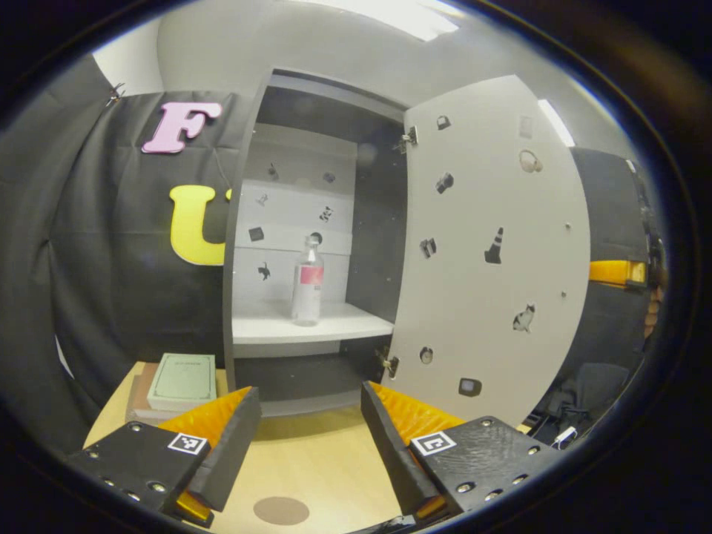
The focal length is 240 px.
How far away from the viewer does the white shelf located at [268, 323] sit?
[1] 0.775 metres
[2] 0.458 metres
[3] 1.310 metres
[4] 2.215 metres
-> 2
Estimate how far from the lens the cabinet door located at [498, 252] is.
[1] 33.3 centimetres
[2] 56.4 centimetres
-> 1
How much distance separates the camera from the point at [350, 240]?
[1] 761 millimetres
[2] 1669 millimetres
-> 1
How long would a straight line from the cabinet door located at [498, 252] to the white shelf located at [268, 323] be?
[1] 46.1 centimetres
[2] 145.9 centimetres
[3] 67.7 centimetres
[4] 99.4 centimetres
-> 1
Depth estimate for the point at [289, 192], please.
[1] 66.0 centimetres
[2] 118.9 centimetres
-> 1
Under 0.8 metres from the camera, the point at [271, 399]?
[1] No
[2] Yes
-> 2
